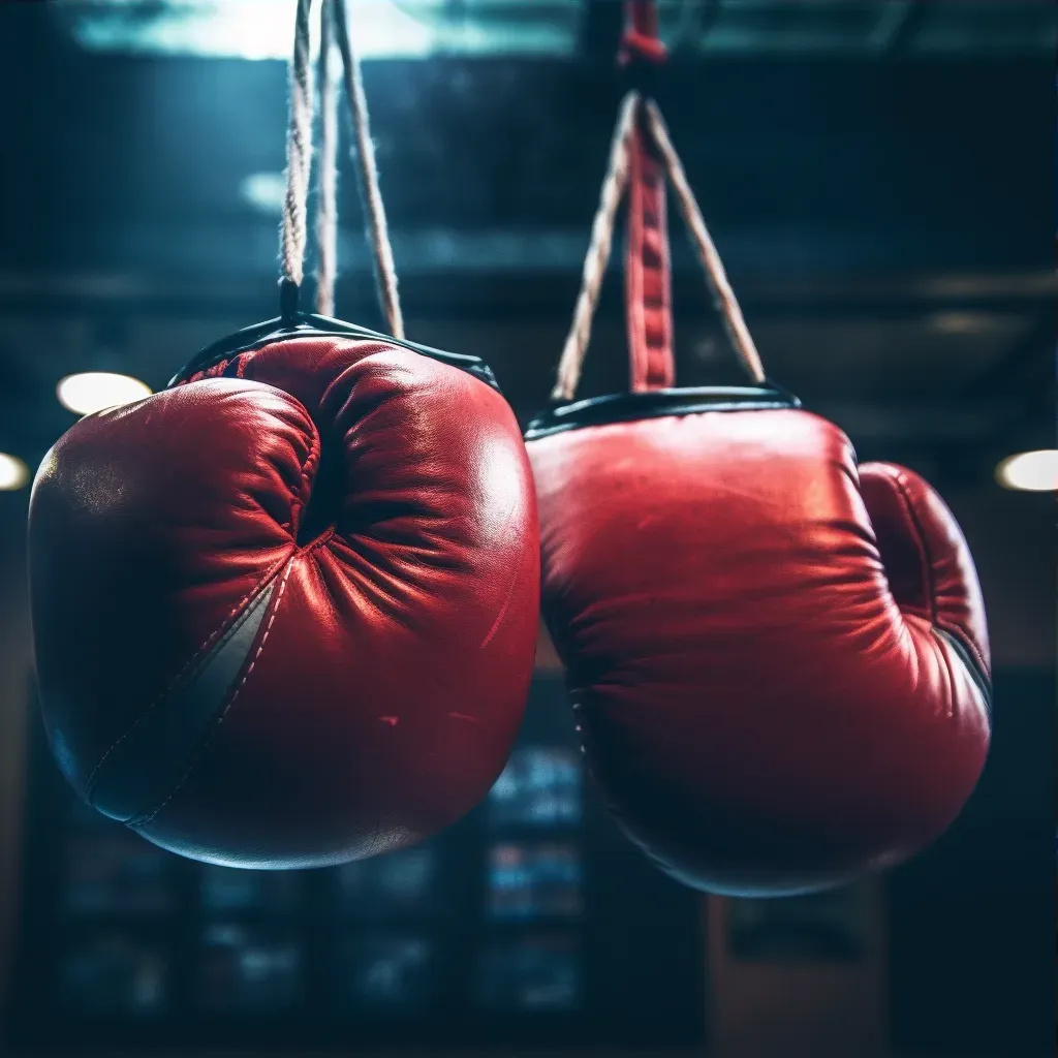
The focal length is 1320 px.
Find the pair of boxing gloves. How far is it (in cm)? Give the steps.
Pixel: (423, 578)
Endpoints: (37, 570), (985, 659)
Size in pixels = √((985 - 37)² + (659 - 570)²) = 952 px
Actual size ≈ 35.9 cm
Depth = focal length × actual size / size in pixels = 1320 × 35.9 / 952 = 49.8 cm
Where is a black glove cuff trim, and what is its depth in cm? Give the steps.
Pixel: (317, 328)
Endpoints: (187, 363), (486, 363)
Size in pixels = 486 - 187 = 299 px
Actual size ≈ 11.7 cm
Depth = focal length × actual size / size in pixels = 1320 × 11.7 / 299 = 51.7 cm
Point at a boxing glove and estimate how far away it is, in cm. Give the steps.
Pixel: (288, 597)
Endpoints: (148, 838), (432, 351)
Size in pixels = √((432 - 148)² + (838 - 351)²) = 564 px
Actual size ≈ 20.2 cm
Depth = focal length × actual size / size in pixels = 1320 × 20.2 / 564 = 47.3 cm
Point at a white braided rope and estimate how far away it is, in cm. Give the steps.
Pixel: (598, 251)
Endpoints: (564, 399), (633, 92)
Size in pixels = √((633 - 564)² + (399 - 92)²) = 315 px
Actual size ≈ 14.9 cm
Depth = focal length × actual size / size in pixels = 1320 × 14.9 / 315 = 62.4 cm
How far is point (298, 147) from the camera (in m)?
0.504
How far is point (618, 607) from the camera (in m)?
0.546
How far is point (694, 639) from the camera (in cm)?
53.5
